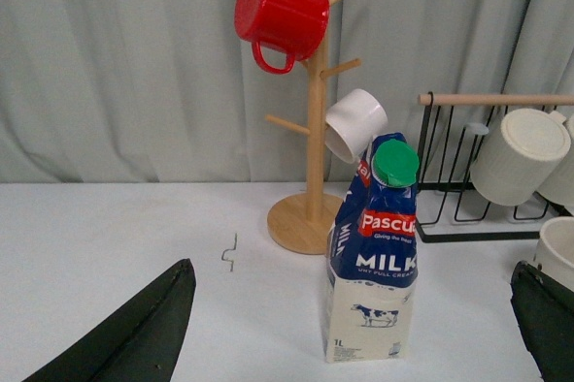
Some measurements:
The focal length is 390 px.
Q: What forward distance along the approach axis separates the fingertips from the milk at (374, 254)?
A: 0.135 m
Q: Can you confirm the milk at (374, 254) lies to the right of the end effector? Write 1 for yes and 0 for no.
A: 1
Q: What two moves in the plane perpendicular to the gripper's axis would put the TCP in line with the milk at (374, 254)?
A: right by 0.036 m; down by 0.112 m
